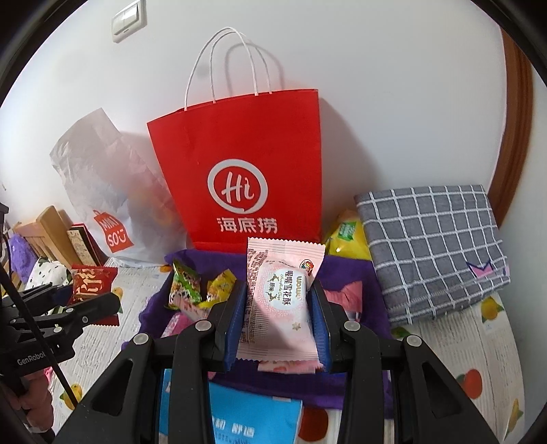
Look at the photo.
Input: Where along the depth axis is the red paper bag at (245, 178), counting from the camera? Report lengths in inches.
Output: ~10.3 in
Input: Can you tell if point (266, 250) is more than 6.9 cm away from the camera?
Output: yes
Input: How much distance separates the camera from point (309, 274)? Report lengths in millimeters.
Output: ~114 mm
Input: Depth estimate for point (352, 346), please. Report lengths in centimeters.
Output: ~6.8 cm
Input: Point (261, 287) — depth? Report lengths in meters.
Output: ~0.109 m
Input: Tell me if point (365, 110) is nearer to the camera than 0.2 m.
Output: no
